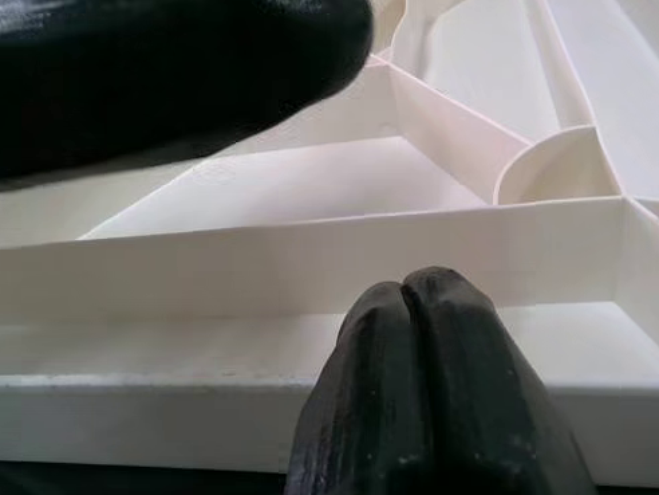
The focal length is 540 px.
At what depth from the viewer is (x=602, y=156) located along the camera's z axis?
0.401 feet

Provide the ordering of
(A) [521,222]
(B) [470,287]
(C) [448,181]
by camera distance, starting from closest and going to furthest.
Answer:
1. (B) [470,287]
2. (A) [521,222]
3. (C) [448,181]

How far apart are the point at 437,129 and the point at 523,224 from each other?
69 millimetres

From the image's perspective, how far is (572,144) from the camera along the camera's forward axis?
0.406 feet

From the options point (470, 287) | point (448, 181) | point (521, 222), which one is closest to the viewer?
point (470, 287)

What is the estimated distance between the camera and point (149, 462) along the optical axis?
0.411 ft

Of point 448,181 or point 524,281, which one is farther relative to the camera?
point 448,181

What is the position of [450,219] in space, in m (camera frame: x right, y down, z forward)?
(0.026, -0.006, 0.116)

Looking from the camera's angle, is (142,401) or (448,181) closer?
(142,401)

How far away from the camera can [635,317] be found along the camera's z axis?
0.375 feet

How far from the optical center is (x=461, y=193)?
165 mm

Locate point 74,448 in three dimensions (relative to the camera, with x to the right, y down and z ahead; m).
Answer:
(-0.058, 0.046, 0.128)

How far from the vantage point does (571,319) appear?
0.120 metres

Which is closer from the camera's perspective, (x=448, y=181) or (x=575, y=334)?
(x=575, y=334)

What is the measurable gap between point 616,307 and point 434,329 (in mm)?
73

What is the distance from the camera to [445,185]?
17.0 centimetres

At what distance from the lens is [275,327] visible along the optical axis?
0.469 ft

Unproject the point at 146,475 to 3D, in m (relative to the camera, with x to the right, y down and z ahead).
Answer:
(-0.042, 0.053, 0.129)

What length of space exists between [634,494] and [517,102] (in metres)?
0.133

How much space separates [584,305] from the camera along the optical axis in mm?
122

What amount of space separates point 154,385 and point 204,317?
0.050 meters

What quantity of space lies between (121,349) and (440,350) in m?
0.114

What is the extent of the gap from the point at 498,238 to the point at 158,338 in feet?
0.311
